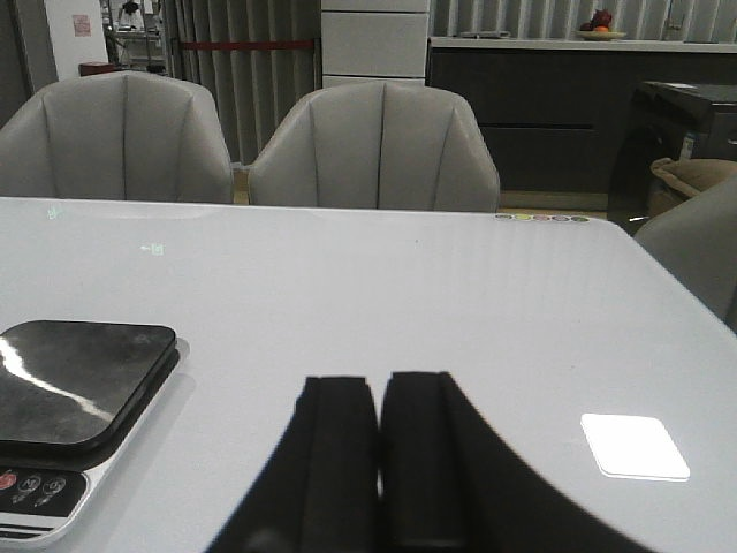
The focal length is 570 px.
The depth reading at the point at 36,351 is 42.3 cm.
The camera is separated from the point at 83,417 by 35.3 cm.
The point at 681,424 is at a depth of 41.8 cm.
